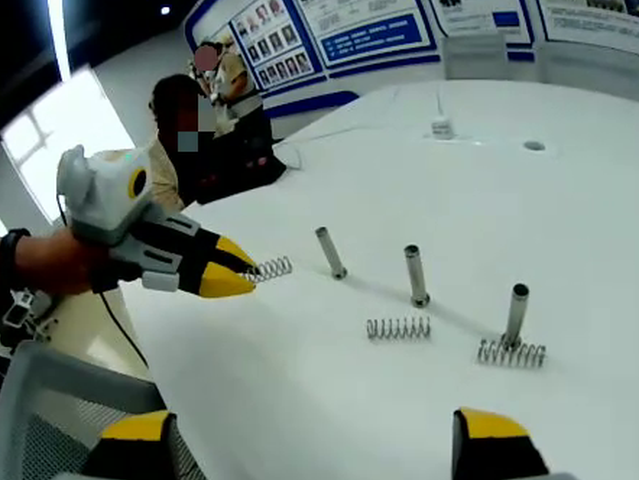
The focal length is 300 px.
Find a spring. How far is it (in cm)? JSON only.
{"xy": [412, 327], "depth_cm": 23.5}
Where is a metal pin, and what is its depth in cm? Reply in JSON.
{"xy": [337, 269], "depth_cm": 30.7}
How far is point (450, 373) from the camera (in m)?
0.194
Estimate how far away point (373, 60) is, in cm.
207.6
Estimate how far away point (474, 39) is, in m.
1.275
